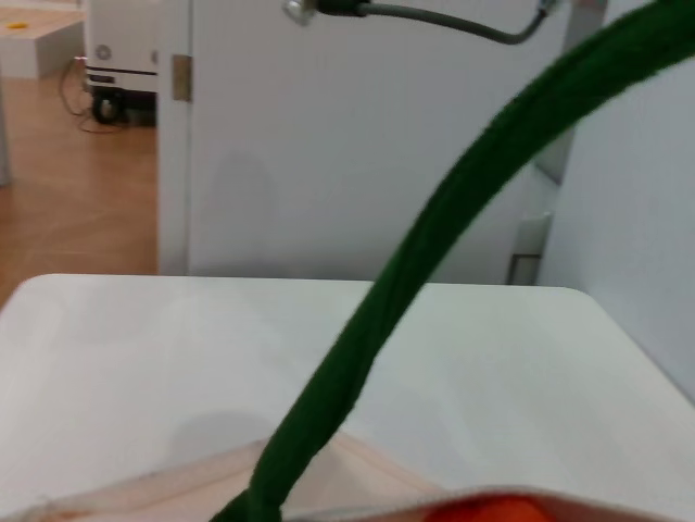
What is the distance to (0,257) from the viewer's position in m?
2.075

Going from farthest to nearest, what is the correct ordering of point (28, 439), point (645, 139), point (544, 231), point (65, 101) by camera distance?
point (65, 101) > point (544, 231) > point (645, 139) > point (28, 439)

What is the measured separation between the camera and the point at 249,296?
0.654 metres

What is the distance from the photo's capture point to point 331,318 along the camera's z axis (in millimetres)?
632

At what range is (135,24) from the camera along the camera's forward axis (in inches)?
126.31

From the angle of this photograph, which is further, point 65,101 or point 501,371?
point 65,101

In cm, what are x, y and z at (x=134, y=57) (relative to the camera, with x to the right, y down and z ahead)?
(-108.9, -101.3, 327.5)

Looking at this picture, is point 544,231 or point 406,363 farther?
point 544,231

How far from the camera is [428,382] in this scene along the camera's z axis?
54.9 centimetres

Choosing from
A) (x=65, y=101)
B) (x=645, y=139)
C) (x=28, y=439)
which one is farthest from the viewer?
(x=65, y=101)

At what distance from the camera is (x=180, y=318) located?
605 mm

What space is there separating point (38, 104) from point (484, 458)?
3.828m

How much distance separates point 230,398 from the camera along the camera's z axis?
0.506 metres

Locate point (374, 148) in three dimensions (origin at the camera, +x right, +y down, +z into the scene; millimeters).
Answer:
(21, -125, 718)

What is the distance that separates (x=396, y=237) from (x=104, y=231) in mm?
1798

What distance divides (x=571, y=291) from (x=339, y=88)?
33.2cm

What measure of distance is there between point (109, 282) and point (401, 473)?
1.188 ft

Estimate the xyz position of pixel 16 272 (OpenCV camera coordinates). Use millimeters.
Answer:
(-1016, 30, 1998)

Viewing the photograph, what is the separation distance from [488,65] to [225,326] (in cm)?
38.3

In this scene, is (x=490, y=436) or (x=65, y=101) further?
(x=65, y=101)

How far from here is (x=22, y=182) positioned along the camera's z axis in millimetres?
2650

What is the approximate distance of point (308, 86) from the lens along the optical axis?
680mm

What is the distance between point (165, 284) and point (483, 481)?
14.60 inches
